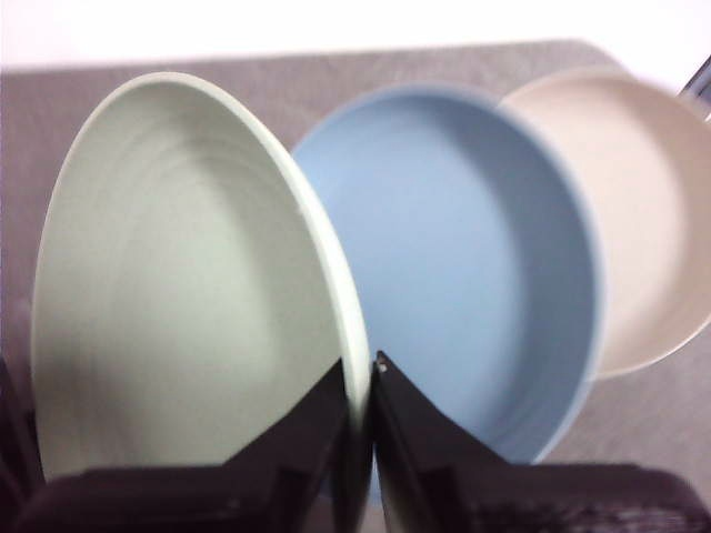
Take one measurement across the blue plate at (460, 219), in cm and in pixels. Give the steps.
Physical size ≈ 17.0 cm
Opposite edges: (402, 89), (546, 450)
Size in pixels = √((546 − 402)² + (450 − 89)²) = 389 px
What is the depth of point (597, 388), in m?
0.394
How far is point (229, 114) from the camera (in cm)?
14.3
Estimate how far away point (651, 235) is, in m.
0.320
